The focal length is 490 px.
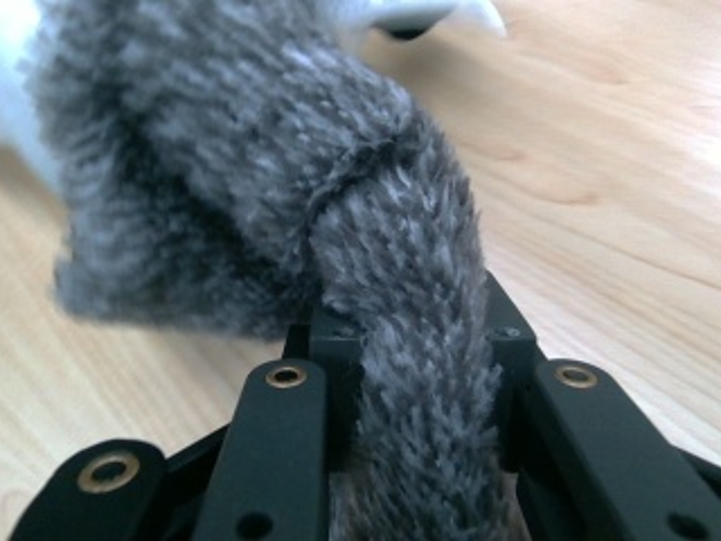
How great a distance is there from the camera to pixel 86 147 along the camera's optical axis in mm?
86

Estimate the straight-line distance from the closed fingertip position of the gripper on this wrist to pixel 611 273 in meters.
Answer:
0.101

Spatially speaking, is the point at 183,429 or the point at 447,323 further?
the point at 183,429

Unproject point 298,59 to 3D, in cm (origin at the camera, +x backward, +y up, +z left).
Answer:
(-8.1, 3.5, 1.0)

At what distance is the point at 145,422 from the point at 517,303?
0.141m

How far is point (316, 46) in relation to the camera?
0.266 feet

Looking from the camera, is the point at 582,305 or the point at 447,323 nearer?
the point at 447,323

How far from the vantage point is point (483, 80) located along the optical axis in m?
0.219

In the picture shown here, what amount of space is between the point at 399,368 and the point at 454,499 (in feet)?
0.068

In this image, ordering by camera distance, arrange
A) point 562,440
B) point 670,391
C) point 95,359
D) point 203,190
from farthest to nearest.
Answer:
point 95,359, point 670,391, point 203,190, point 562,440

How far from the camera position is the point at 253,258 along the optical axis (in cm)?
9.6

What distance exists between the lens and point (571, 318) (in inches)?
6.64

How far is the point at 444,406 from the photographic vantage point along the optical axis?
0.073 m

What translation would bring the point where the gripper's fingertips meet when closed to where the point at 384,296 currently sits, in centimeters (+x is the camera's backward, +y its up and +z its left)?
(3.3, 0.4, 0.5)

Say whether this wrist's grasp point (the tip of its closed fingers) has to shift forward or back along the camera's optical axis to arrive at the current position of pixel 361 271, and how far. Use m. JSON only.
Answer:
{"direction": "back", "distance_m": 0.032}

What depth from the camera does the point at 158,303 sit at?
0.099m

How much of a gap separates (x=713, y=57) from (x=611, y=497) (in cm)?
22.9

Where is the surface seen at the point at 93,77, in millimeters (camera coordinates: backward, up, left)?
(-83, 33, 45)

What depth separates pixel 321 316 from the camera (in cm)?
8.5

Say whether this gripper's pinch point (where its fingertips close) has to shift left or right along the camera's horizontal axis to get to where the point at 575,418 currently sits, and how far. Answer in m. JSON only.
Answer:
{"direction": "right", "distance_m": 0.019}

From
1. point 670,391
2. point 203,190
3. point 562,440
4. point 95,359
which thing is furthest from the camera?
point 95,359

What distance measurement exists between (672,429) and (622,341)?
3.0 centimetres

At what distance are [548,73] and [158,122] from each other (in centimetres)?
18.6

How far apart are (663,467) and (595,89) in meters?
0.194

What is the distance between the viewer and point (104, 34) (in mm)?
81

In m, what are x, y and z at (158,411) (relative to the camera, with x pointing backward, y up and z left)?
(-0.178, -0.051, 0.074)
